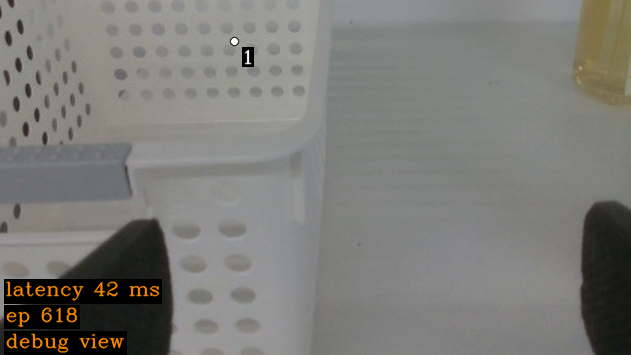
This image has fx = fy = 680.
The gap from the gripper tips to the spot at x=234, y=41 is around 35.1 centimeters.
